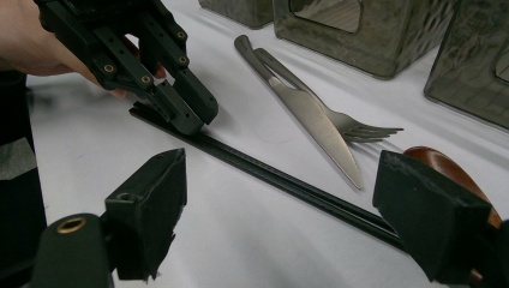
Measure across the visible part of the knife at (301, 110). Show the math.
Physical span: about 2.0 cm
Edge pixels: (295, 116), (313, 100)
Span in the image = sqrt((313 - 295)^2 + (116 - 100)^2) = 24 px
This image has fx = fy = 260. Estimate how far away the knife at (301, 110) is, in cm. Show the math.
Depth = focal length * physical span / span in the image = 260 * 2.0 / 24 = 21.7 cm
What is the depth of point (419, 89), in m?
0.21
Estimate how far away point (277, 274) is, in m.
0.13
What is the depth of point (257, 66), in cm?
26.2
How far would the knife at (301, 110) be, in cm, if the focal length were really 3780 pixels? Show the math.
Depth = focal length * physical span / span in the image = 3780 * 2.0 / 24 = 315.0 cm
